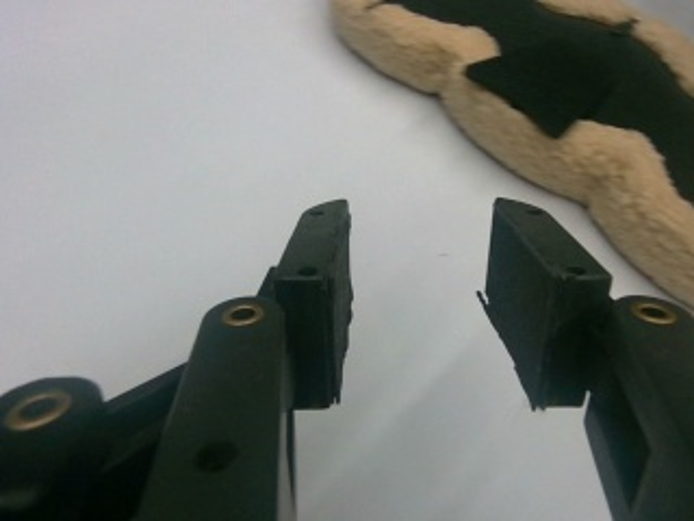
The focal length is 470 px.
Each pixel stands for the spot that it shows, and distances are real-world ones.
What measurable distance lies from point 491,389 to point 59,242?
0.529 feet

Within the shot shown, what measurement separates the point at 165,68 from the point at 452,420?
20.8cm

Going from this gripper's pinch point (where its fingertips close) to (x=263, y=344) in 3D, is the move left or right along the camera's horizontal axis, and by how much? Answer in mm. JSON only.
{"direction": "left", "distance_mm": 27}

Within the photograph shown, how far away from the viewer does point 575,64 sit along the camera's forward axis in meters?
0.21

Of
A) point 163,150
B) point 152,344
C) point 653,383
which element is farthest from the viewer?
point 163,150

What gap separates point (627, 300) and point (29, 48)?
0.28 m

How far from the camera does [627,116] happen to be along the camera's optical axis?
193 millimetres

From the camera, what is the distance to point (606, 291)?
76 millimetres

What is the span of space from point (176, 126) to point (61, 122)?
1.85 inches

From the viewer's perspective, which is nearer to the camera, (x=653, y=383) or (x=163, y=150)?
(x=653, y=383)

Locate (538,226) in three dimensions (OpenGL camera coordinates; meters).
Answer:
(0.040, 0.007, -0.094)

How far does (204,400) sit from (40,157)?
0.18 metres

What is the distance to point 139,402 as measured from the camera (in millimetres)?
71

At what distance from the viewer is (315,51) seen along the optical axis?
0.25 metres

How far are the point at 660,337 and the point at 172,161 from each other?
189 mm

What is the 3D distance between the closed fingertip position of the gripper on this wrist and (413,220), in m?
0.09

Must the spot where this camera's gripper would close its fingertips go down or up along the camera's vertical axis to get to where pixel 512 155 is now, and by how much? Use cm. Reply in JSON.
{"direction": "up", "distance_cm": 4.1}

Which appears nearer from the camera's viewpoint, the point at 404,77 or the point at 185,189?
the point at 185,189

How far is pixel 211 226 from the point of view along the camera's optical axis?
0.609 ft

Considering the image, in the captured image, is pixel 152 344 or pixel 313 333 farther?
pixel 152 344

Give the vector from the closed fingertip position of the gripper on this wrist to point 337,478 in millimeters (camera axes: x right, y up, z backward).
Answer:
(-17, -68, -31)

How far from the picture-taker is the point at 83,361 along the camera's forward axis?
155 mm

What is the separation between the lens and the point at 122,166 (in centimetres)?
20.0

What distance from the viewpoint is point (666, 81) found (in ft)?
0.68

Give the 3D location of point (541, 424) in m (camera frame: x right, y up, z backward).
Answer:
(0.063, -0.053, -0.148)

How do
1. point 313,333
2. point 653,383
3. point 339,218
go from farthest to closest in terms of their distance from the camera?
point 339,218 > point 313,333 > point 653,383

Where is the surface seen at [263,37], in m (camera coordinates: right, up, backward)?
(-0.044, 0.119, -0.255)
